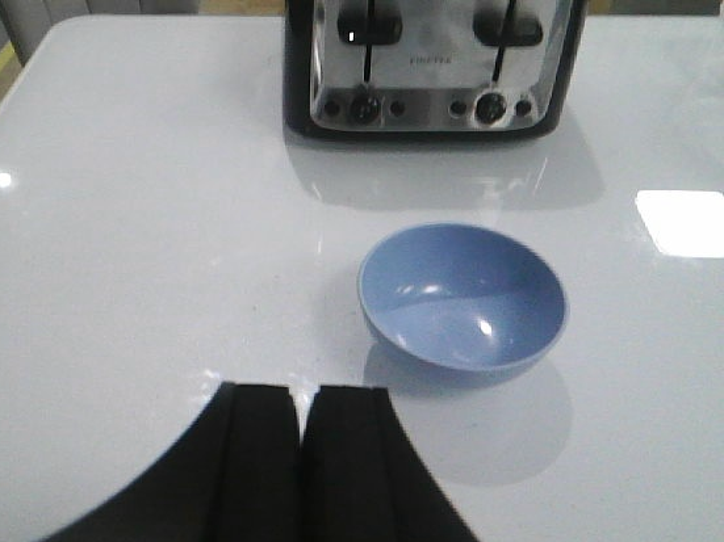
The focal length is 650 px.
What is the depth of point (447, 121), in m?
0.597
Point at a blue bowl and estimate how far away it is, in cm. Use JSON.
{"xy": [459, 295], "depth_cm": 48.0}
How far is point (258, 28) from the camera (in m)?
0.809
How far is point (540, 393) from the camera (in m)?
0.432
